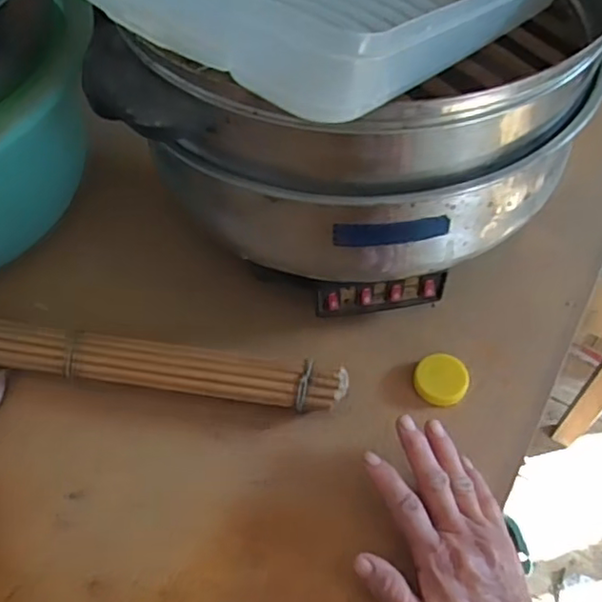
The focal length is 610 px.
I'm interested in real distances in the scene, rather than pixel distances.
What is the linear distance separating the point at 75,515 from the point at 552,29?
0.483 m

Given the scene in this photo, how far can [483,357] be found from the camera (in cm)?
49.4

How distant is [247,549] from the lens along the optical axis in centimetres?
41.7

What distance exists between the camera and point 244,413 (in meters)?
0.476

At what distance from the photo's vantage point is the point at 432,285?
1.596ft

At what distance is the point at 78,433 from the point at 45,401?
0.137ft

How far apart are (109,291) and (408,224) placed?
1.003 feet

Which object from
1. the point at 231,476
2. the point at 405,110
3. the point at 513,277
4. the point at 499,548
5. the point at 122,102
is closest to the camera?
the point at 405,110

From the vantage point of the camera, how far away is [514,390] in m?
0.476

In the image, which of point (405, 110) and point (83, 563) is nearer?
point (405, 110)

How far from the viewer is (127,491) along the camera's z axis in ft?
1.470

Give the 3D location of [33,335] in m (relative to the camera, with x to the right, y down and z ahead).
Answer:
(-0.208, 0.027, 0.479)

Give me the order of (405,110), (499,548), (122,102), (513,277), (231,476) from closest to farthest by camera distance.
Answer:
(405,110), (122,102), (499,548), (231,476), (513,277)

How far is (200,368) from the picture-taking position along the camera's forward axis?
47.2 centimetres

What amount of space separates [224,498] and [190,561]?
4.6 centimetres

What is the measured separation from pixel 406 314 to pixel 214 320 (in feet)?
0.543

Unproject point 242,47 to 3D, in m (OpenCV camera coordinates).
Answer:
(-0.025, -0.107, 0.258)

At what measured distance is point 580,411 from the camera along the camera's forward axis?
3.991 feet

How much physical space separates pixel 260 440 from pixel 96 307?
0.655ft

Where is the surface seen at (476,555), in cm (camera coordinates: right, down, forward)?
(11.0, 15.9, 38.4)

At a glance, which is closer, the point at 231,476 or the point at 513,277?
the point at 231,476

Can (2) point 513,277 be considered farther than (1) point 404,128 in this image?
Yes

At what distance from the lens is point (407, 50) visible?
269 millimetres
